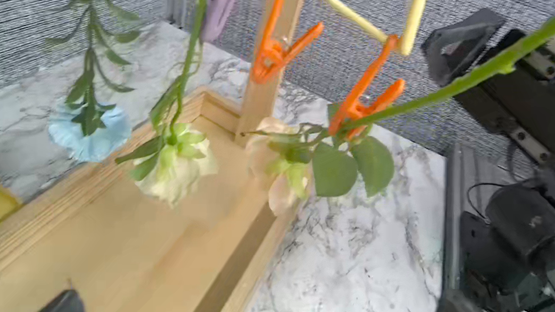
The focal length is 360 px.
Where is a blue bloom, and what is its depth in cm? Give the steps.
Position in the image: (87, 149)
Opposite edges: (48, 131), (130, 135)
Span in the image = sqrt((130 - 48)**2 + (135 - 131)**2) = 82 px
True span ~ 7.9 cm
Distance from the camera = focal length * true span / span in the image = 360 * 7.9 / 82 = 34.7 cm
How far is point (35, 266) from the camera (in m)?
0.360
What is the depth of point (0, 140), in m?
0.481
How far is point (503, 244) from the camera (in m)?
0.454
